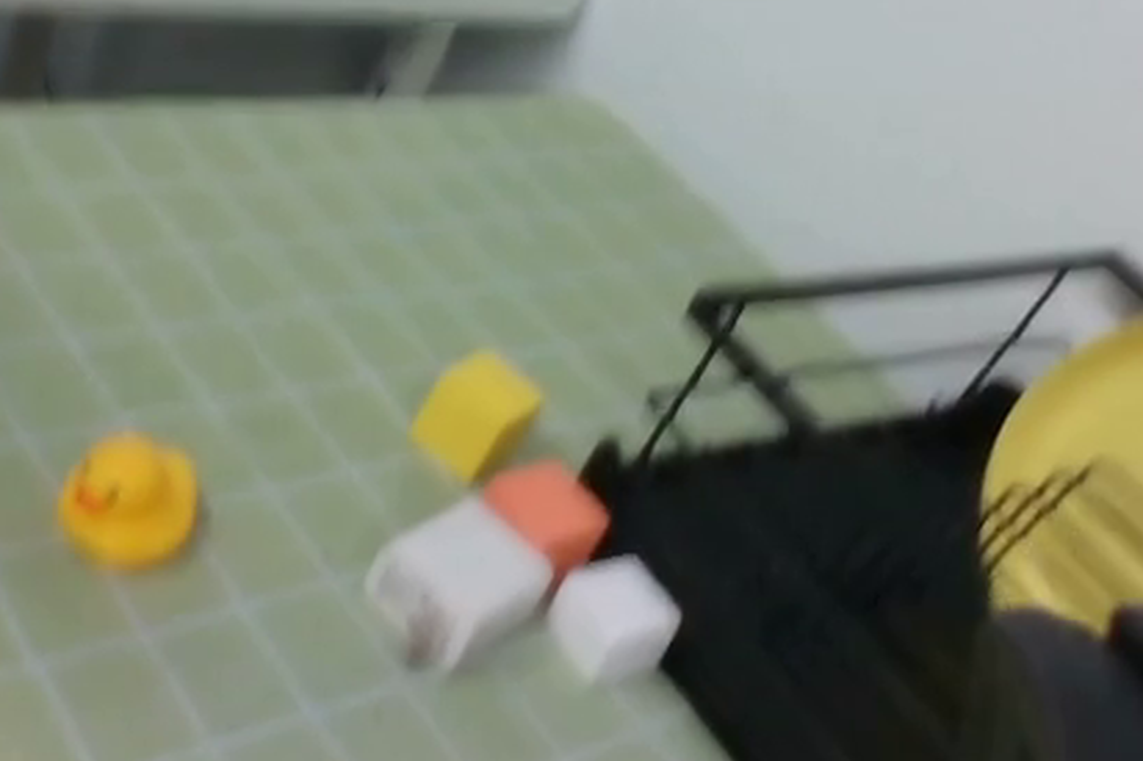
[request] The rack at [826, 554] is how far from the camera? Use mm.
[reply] 688 mm.
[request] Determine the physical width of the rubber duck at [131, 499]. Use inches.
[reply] 1.8 in.
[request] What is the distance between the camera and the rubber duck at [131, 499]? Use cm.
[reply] 56.1 cm.
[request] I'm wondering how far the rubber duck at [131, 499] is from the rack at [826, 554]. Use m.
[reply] 0.293 m.
